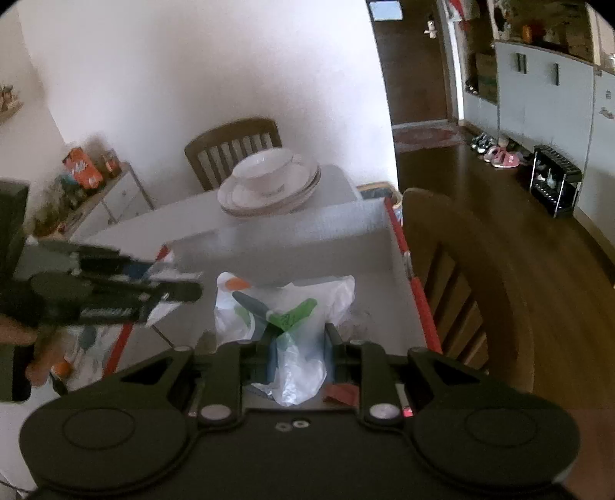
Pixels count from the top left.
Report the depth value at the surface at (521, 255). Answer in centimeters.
116.7 cm
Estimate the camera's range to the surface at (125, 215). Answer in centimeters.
117.5 cm
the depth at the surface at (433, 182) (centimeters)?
182.4 cm
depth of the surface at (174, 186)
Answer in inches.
53.1 in
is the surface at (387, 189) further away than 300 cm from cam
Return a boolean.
False
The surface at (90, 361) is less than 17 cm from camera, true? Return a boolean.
False
